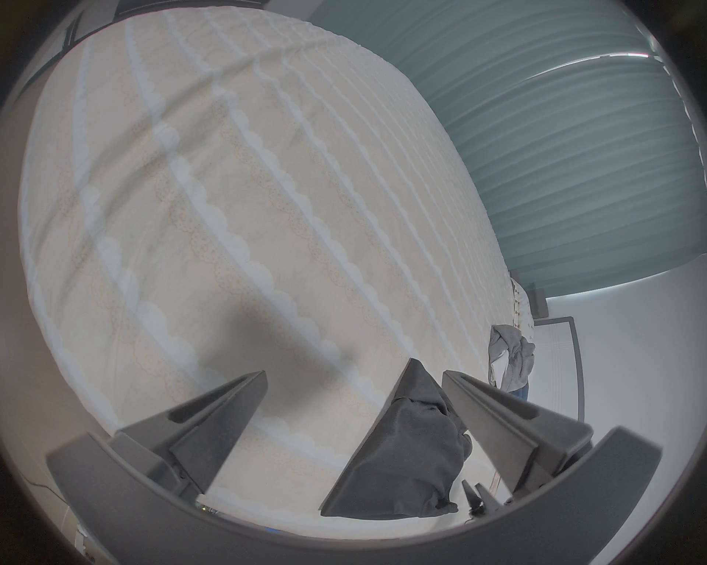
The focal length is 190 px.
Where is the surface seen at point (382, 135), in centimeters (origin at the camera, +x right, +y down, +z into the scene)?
(5.8, -27.7, 30.3)

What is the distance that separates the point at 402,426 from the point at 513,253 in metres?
1.763

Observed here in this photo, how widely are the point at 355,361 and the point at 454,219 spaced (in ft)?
1.495

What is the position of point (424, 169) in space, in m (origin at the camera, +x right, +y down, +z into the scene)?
(0.171, -0.268, 0.396)

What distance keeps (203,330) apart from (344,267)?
0.134 m

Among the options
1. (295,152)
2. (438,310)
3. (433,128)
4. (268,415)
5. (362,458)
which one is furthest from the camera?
(433,128)

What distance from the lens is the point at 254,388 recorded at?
0.249ft

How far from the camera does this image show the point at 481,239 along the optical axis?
2.135 feet

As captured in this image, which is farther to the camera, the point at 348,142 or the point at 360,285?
the point at 348,142

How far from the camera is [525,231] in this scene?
1.139m

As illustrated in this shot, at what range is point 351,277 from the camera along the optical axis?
0.640 feet

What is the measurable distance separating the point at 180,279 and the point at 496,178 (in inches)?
66.04

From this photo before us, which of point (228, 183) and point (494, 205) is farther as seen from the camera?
point (494, 205)

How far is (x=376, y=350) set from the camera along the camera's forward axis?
19.9 centimetres

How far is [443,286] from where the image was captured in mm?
328

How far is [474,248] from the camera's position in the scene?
1.769 feet

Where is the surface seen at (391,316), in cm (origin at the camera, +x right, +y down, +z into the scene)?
(4.6, 4.0, 22.3)

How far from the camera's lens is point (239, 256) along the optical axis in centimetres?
13.0

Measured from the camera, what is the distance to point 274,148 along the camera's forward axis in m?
0.160

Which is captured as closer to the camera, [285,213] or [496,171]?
[285,213]

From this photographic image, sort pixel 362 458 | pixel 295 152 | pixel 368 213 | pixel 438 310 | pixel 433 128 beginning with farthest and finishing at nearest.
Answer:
1. pixel 433 128
2. pixel 438 310
3. pixel 368 213
4. pixel 295 152
5. pixel 362 458

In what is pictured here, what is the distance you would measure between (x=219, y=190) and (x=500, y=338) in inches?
29.14

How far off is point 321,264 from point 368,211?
4.09 inches
